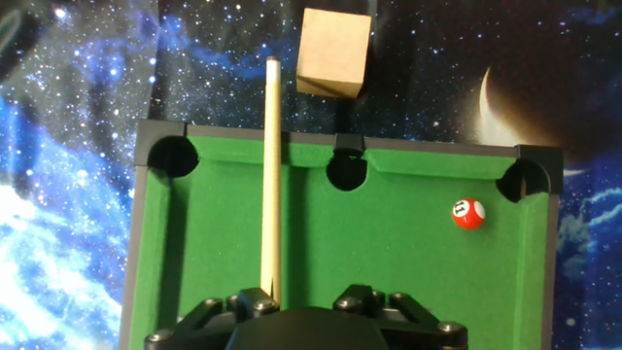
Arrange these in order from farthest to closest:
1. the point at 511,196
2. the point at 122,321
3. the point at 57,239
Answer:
the point at 57,239
the point at 511,196
the point at 122,321

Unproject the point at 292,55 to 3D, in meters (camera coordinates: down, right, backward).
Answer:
(-0.114, -0.022, -0.435)

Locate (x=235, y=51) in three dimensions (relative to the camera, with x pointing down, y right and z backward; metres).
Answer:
(-0.118, -0.077, -0.434)

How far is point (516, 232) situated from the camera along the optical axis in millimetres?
371

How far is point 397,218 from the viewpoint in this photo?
0.37 m

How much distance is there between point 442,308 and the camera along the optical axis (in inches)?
14.50

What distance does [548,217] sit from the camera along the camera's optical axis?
35.9cm

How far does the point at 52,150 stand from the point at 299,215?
25.2 centimetres

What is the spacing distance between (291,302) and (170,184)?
0.467ft

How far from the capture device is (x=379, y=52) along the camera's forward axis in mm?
435

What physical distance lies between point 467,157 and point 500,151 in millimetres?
27

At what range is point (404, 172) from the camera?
36.1 cm

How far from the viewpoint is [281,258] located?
34.8 centimetres

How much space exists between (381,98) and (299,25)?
4.27 inches

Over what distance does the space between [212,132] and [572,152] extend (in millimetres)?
345

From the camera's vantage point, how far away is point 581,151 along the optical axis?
0.43 metres

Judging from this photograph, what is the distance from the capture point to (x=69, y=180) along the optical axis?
0.42 meters

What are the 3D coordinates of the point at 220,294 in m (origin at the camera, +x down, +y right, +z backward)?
(0.103, -0.079, -0.368)

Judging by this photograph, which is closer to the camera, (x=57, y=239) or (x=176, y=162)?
(x=176, y=162)

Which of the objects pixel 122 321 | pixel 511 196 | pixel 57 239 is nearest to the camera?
pixel 122 321

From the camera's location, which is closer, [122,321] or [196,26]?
[122,321]

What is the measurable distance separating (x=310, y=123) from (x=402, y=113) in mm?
92
